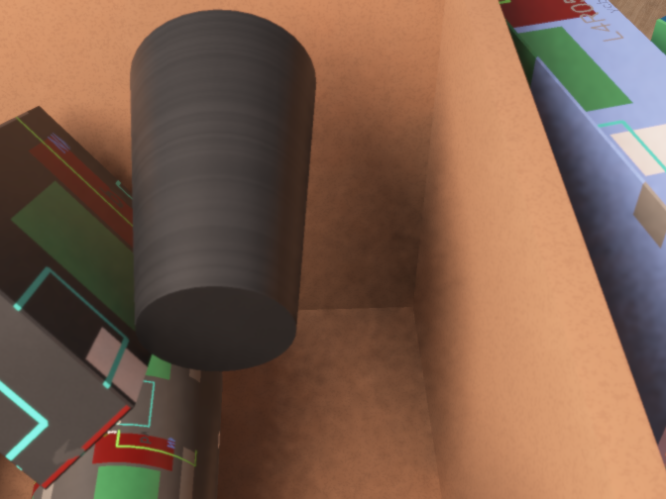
The box at pixel column 16, row 291 appears at a camera distance of 10.2 inches.
Looking through the camera, the cup at pixel column 219, row 188 is about 11.4 inches away.
Looking through the camera, pixel column 267, row 481 is about 17.6 inches away.
The distance between the lens and pixel column 124, row 306 is 12.3 inches.
The camera is separated from pixel column 381, row 141 by 17.6 inches.
Between the box at pixel column 16, row 291 and the cup at pixel column 219, row 188, the distance is 2.7 inches.
Between pixel column 384, row 221 and pixel column 293, row 266, the object deeper in the scene is pixel column 384, row 221.
